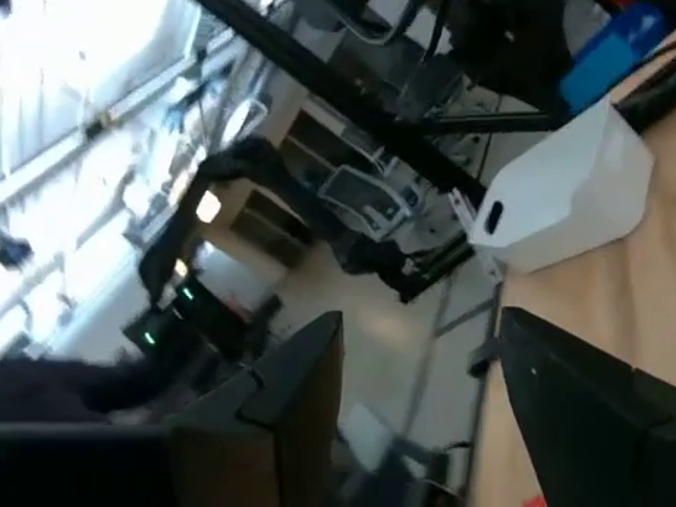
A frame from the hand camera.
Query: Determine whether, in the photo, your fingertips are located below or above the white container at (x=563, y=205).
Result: Below
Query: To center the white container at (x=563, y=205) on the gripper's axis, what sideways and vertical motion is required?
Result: 0.186 m right / 0.078 m down
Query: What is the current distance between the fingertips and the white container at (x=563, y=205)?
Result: Approx. 0.433 m
